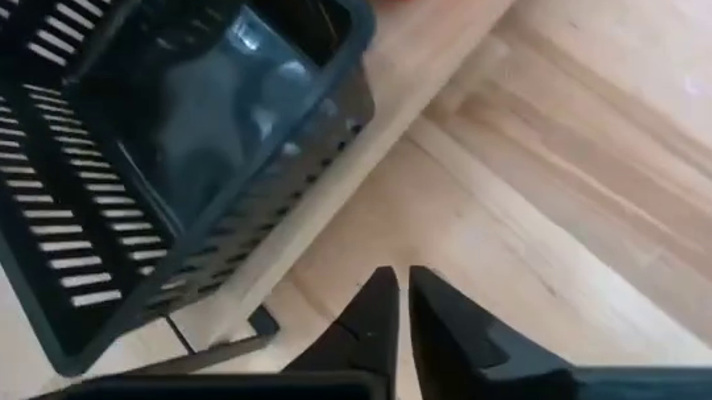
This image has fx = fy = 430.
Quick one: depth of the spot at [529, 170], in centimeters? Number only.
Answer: 16.4
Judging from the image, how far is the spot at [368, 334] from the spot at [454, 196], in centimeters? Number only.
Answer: 11.3
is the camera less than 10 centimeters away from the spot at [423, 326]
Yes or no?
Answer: yes
